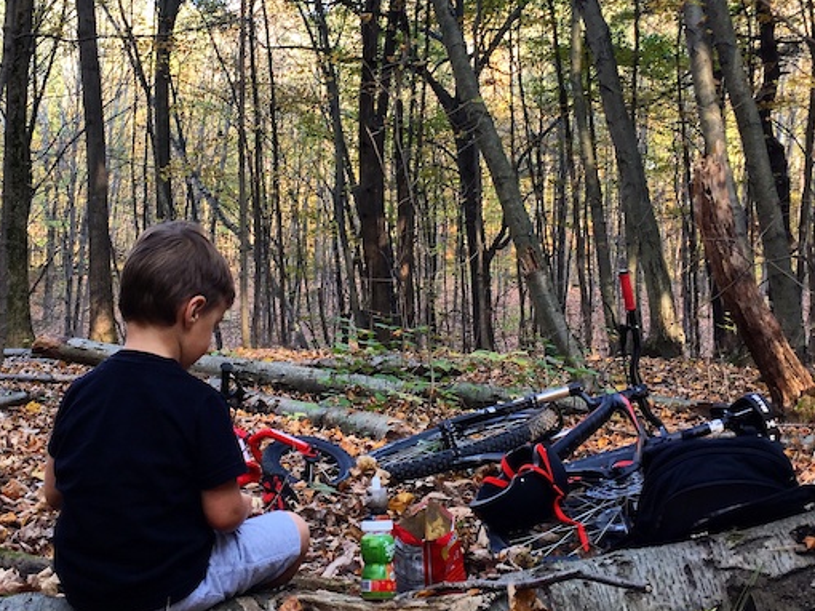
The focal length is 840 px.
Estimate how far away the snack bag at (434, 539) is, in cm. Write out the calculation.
Endpoints: (428, 498), (428, 586)
Actual size ~ 31.4 cm
Size in pixels = 586 - 498 = 88 px
Depth = focal length * actual size / size in pixels = 840 * 31.4 / 88 = 299.7 cm
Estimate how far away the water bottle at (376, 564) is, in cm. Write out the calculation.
Endpoints: (378, 519), (378, 599)
Actual size ~ 25.5 cm
Size in pixels = 599 - 519 = 80 px
Depth = focal length * actual size / size in pixels = 840 * 25.5 / 80 = 267.8 cm
